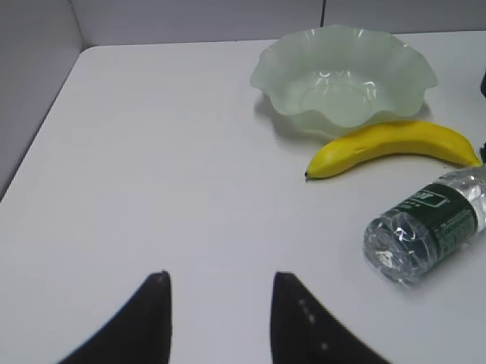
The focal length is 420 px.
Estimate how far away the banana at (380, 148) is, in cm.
43.9
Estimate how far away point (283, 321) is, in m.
0.100
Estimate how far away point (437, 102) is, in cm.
54.5
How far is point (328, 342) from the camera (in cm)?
8.2
